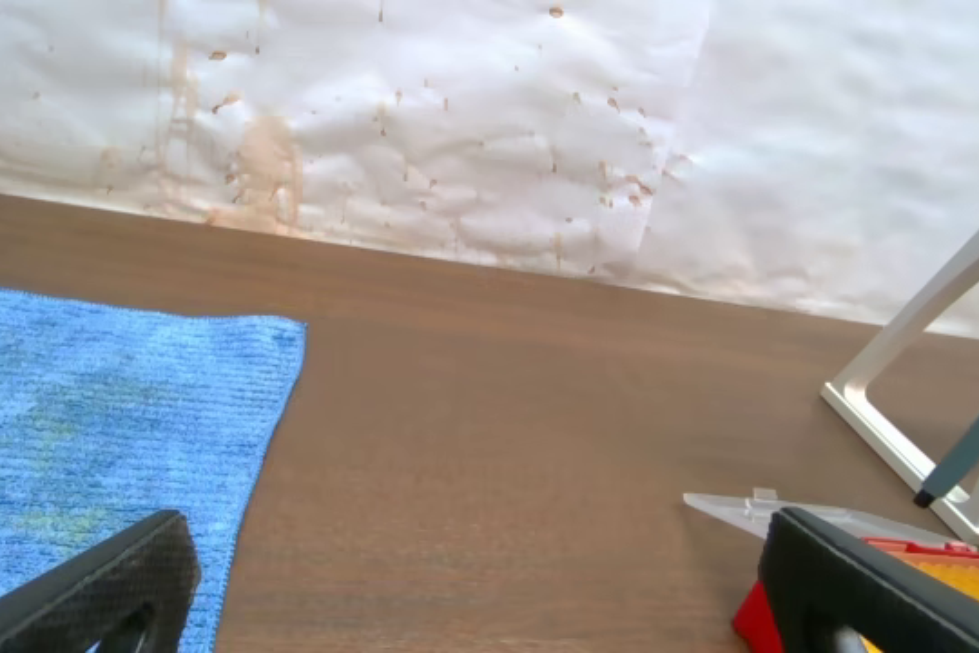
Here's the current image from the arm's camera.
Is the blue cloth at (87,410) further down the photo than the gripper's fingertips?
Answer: no
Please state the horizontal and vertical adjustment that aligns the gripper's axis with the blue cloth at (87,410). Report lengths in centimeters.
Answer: left: 22.9, down: 11.8
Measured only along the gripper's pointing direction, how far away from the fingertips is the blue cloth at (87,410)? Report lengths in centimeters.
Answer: 19.4
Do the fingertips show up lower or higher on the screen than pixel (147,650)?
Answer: higher
